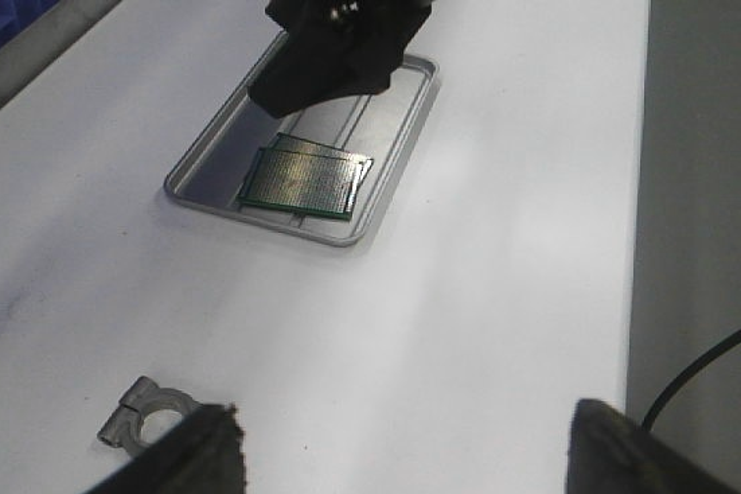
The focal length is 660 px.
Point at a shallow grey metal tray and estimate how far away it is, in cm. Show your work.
Pixel: (377, 127)
Opposite edges: (220, 110), (407, 159)
Span in pixels = √((407 − 220)² + (159 − 110)²) = 193 px
True span ≈ 15.2 cm
Depth = focal length × true span ÷ span in pixels = 660 × 15.2 ÷ 193 = 52.0 cm
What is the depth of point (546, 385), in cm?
38.9
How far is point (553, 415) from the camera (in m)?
0.377
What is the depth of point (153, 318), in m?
0.400
